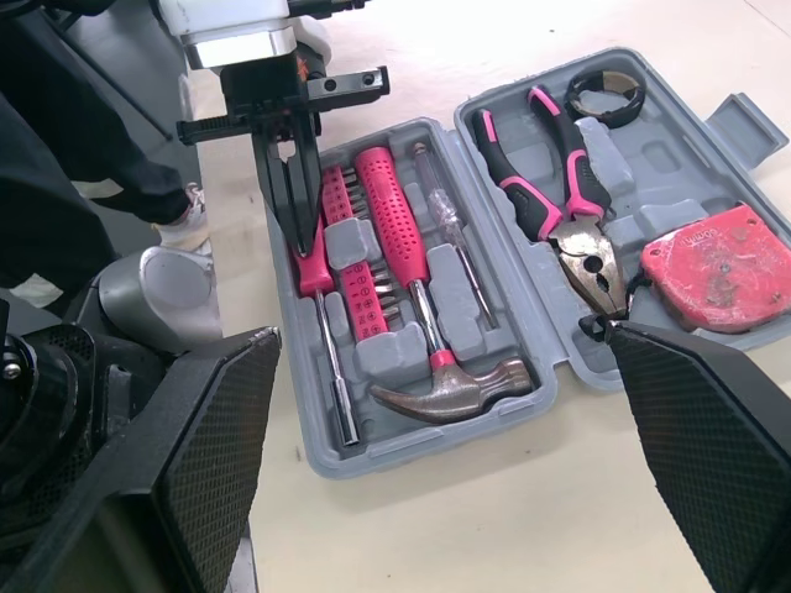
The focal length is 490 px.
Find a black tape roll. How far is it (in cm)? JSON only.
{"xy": [604, 98], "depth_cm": 29.4}
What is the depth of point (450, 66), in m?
0.350
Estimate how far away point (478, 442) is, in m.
0.222
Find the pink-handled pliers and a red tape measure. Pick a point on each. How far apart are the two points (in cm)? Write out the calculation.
Pink-handled pliers: pixel (562, 185), depth ≈ 26.9 cm
Red tape measure: pixel (717, 264), depth ≈ 22.0 cm
Offset across the image ≈ 7.2 cm
Depth offset = 26.9 - 22.0 = 4.9 cm
Total distance = √(offset across the image² + depth offset²) = √(7.2² + 4.9²) = 8.7 cm
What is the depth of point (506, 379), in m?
0.220
